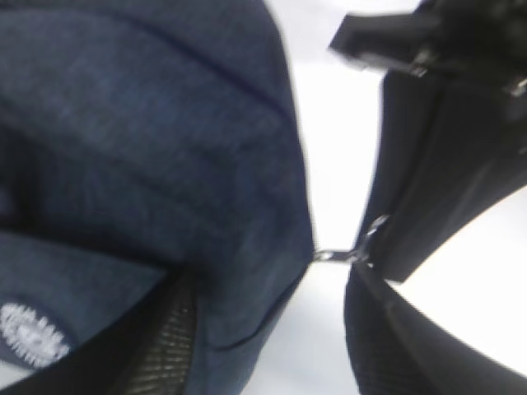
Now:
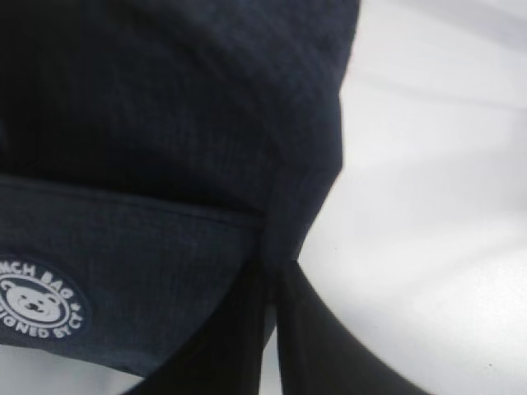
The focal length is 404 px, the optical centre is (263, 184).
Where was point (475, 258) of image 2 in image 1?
[437, 294]
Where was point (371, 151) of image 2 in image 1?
[340, 201]
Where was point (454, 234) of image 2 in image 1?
[417, 272]
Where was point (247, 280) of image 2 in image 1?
on the gripper
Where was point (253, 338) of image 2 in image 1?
on the gripper
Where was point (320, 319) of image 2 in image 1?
on the gripper
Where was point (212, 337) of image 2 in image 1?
on the gripper
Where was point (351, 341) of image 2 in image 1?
on the gripper
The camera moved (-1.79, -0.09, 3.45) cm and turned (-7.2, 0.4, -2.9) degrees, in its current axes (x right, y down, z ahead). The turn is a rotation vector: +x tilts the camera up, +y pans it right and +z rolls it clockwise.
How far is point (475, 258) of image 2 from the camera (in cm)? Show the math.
In image 1: (437, 294)
Lens distortion: small
Corrected for the turn = (437, 294) rotated by (7.2, -0.4, 2.9) degrees = (425, 249)
Disparity in x = 425 - 475 = -50 px
Pixels from centre = 425 - 263 = 162 px
Depth = (focal length * move right - pixels from centre * move ahead) / disparity = (404 * (-1.79) - 162 * 3.45) / (-50) = (-723.16 - 558.9) / (-50) = -1282.06 / (-50) = 25.6 cm
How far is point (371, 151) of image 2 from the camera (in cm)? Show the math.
In image 1: (340, 201)
Lens distortion: small
Corrected for the turn = (340, 201) rotated by (7.2, -0.4, 2.9) degrees = (338, 154)
Disparity in x = 338 - 371 = -33 px
Pixels from centre = 338 - 263 = 75 px
Depth = (focal length * move right - pixels from centre * move ahead) / disparity = (404 * (-1.79) - 75 * 3.45) / (-33) = (-723.16 - 258.75) / (-33) = -981.91 / (-33) = 29.8 cm
